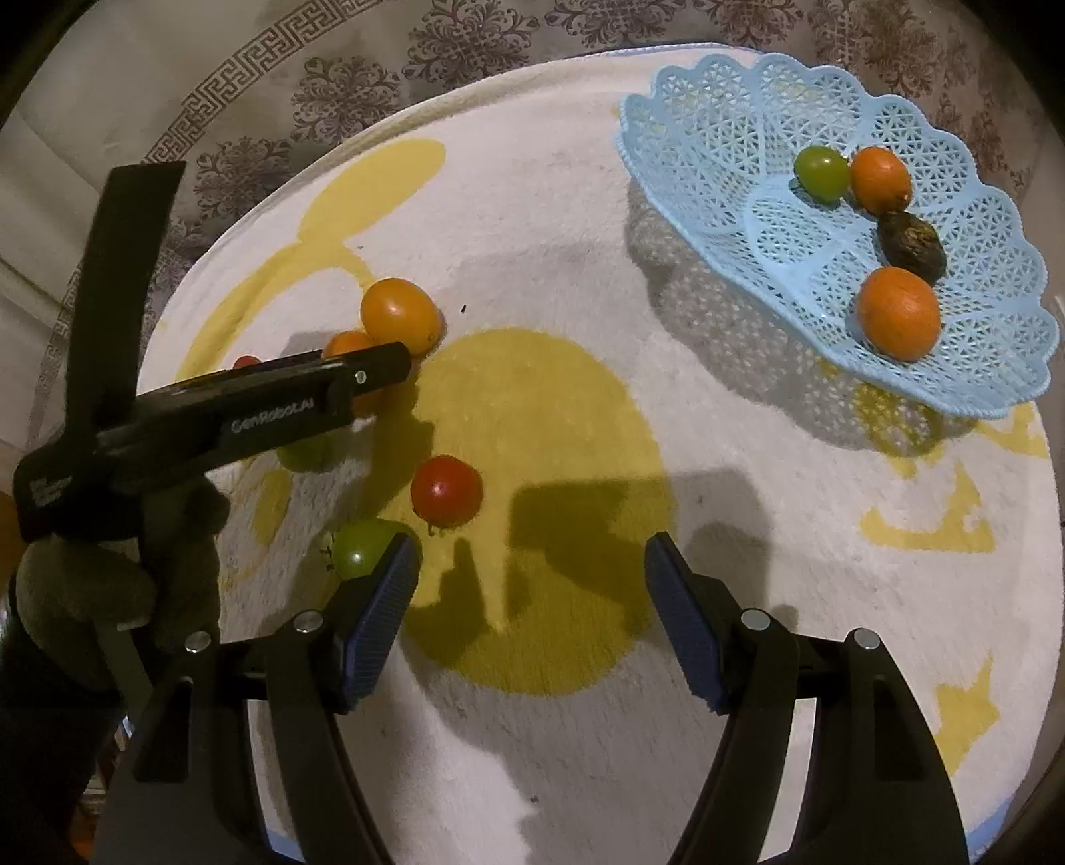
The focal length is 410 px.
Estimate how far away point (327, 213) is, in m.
0.280
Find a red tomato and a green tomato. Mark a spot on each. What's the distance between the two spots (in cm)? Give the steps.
Red tomato: at (446, 492), depth ≈ 15.0 cm
Green tomato: at (823, 173), depth ≈ 12.6 cm
Difference across the image ≈ 22.5 cm
Depth difference = 15.0 − 12.6 = 2.4 cm
Distance = √(difference across the image² + depth difference²) = √(22.5² + 2.4²) = 22.6 cm
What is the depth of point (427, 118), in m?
0.282
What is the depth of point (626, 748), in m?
0.114
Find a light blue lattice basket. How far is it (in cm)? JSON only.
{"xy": [666, 167], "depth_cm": 13.9}
